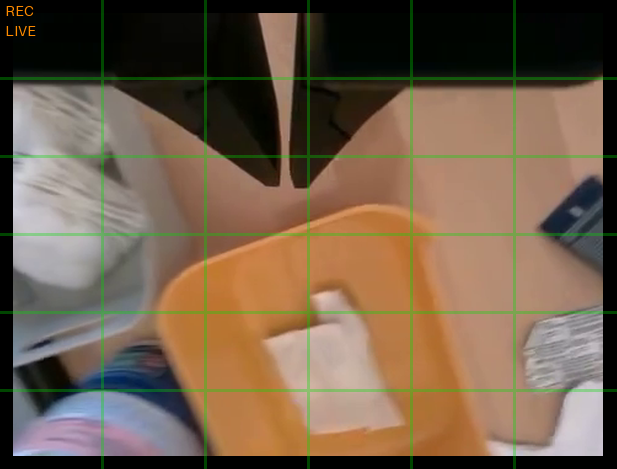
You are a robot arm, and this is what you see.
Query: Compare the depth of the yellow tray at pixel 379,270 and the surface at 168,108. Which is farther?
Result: The yellow tray at pixel 379,270.
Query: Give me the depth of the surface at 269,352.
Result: 277 mm.
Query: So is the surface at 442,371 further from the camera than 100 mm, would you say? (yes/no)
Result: Yes.
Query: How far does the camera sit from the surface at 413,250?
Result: 230 mm.
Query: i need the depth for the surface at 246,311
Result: 273 mm.
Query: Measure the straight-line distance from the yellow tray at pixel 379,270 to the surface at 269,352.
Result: 95 mm.
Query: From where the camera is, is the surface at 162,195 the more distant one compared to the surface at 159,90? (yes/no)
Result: Yes.
